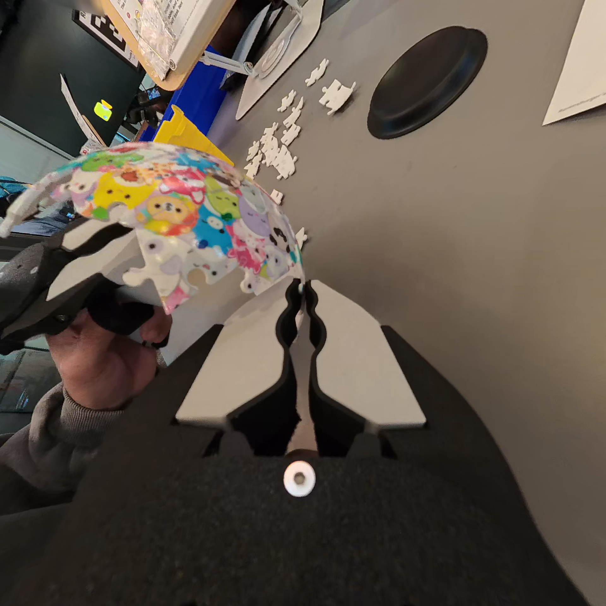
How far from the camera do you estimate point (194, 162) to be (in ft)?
0.309

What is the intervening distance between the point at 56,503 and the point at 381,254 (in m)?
0.378

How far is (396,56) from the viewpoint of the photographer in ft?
0.800

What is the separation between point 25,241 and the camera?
1373mm

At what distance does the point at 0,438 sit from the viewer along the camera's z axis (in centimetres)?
28.3

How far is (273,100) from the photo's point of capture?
1.421 ft

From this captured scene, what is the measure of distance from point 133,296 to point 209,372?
0.142 metres

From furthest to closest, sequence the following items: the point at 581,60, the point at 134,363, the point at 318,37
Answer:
1. the point at 318,37
2. the point at 134,363
3. the point at 581,60

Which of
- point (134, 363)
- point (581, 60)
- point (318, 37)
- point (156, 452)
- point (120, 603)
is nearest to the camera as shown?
point (120, 603)

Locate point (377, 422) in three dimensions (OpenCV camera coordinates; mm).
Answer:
(19, 30, 63)

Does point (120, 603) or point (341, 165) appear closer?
point (120, 603)

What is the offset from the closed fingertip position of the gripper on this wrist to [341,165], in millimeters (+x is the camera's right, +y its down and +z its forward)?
(38, -122, 102)

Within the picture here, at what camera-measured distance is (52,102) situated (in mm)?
2710

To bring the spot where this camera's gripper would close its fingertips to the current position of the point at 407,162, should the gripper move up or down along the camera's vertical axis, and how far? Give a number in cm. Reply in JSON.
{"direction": "up", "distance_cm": 9.6}

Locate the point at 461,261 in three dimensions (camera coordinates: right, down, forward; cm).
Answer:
(8.8, -2.3, 14.2)

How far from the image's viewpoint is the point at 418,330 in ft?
0.477

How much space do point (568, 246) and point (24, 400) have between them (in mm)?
4803

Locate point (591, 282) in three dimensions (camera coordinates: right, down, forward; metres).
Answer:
(0.119, -0.008, 0.105)

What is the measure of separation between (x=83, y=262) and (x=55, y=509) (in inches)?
8.67

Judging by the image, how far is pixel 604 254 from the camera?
0.105 m

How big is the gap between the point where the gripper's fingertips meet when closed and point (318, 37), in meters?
0.468

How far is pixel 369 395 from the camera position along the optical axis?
0.070m

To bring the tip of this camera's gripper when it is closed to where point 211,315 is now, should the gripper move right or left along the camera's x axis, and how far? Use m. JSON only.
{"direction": "left", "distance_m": 0.115}

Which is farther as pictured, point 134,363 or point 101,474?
point 134,363

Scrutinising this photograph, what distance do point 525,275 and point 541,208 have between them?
0.036 metres

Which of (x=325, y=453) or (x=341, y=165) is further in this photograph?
(x=341, y=165)

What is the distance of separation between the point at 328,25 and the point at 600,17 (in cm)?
38.0
